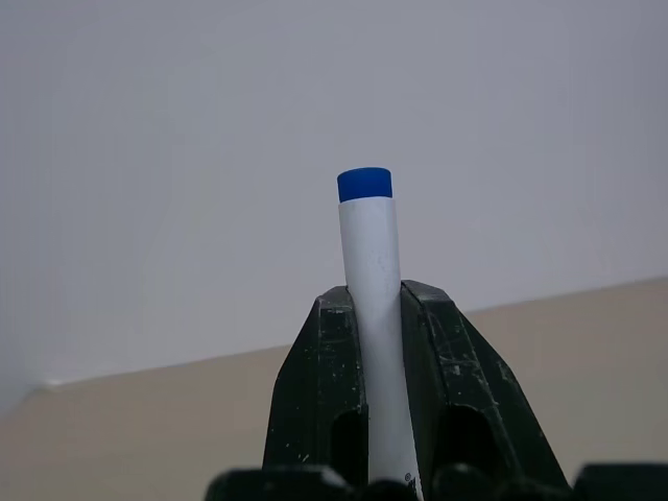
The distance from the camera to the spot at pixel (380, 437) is 0.087 meters.
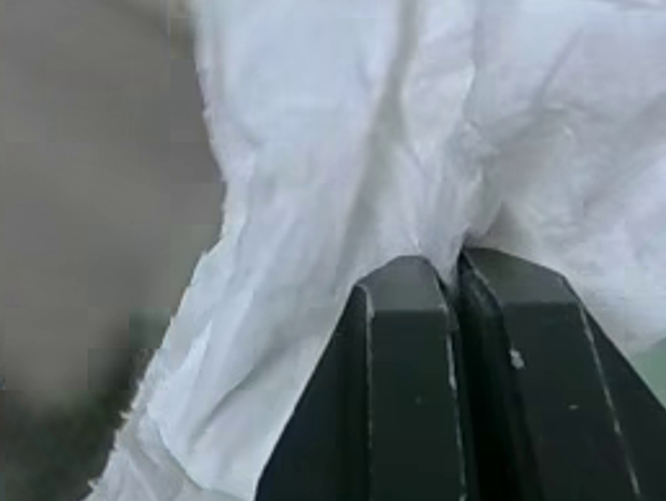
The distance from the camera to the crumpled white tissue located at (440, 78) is 0.104 meters.
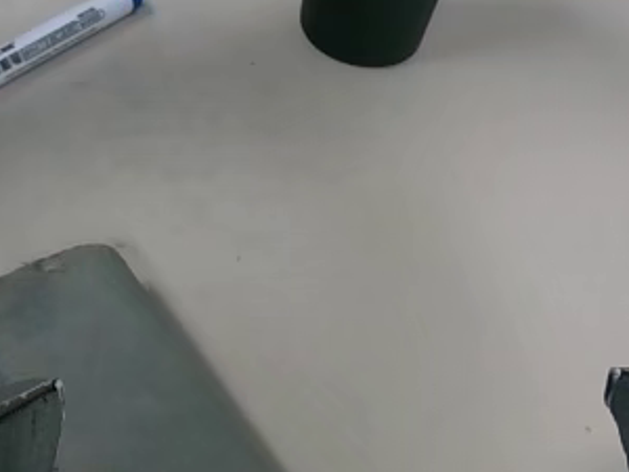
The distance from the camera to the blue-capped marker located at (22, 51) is 0.353 meters.
